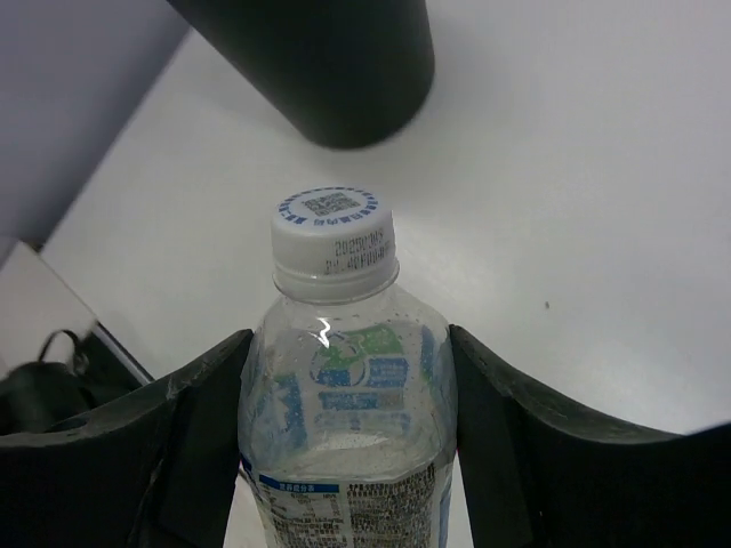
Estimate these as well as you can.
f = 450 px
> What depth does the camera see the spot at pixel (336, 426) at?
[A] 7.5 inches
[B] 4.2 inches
[B]
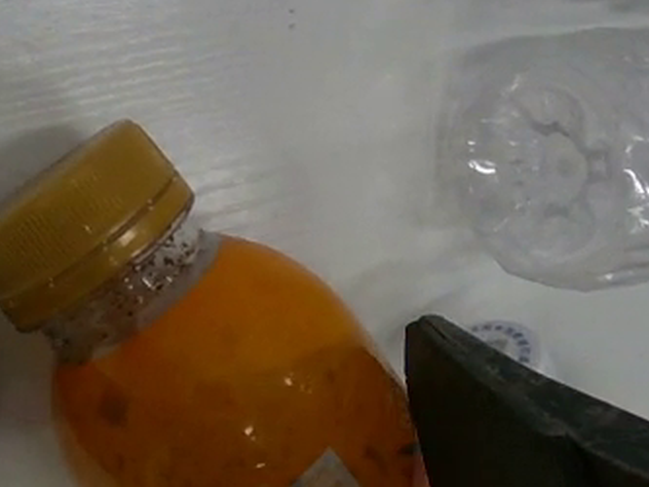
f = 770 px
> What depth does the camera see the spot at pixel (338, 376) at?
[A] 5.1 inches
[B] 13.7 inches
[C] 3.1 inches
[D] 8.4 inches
[A]
